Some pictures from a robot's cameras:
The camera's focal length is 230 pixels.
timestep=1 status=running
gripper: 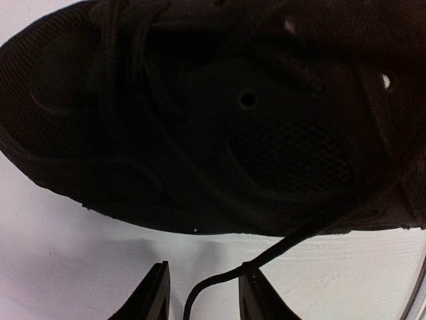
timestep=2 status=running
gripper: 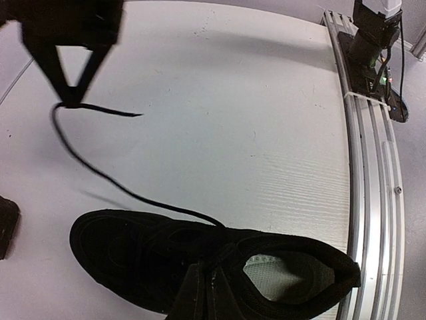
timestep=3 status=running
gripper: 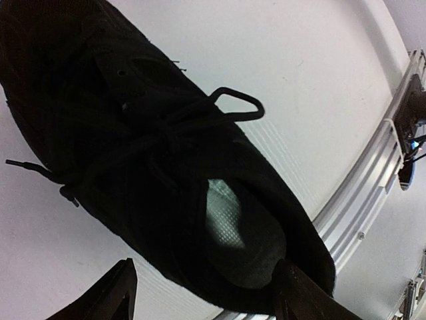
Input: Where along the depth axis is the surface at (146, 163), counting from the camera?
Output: 8.6 cm.
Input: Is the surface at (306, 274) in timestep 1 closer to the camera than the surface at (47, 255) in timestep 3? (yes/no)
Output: Yes.
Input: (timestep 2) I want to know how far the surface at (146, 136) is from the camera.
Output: 31.0 cm.
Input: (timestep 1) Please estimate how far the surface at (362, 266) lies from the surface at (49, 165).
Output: 18.8 cm.
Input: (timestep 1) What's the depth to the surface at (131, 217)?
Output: 7.8 cm.
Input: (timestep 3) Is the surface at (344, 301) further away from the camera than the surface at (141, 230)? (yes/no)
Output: Yes.
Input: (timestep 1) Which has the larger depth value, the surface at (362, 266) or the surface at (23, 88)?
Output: The surface at (362, 266).
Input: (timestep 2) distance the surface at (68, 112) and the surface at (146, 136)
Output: 16.3 cm.
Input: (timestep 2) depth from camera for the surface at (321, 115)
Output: 32.6 cm.
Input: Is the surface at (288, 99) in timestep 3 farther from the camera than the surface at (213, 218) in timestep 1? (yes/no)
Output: Yes.
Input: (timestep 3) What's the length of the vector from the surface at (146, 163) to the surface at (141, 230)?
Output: 3.0 cm.
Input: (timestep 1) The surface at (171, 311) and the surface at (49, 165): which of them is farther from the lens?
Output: The surface at (171, 311).
